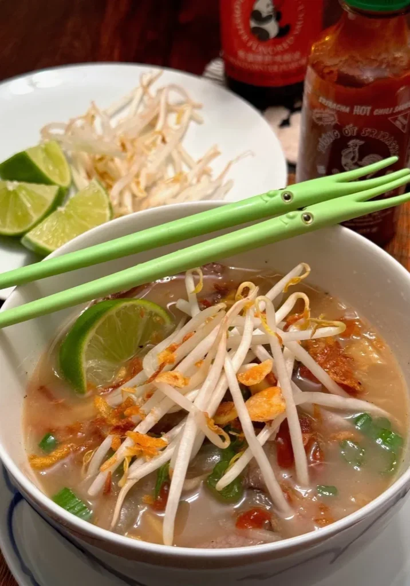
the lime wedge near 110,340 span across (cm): 2.7
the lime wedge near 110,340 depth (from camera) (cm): 36.0
